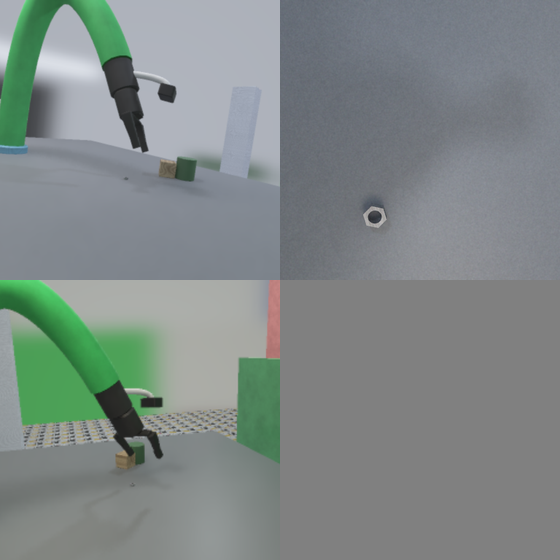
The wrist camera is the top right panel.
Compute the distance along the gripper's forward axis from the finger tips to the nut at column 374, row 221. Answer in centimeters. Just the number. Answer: 4.4
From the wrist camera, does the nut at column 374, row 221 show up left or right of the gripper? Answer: left
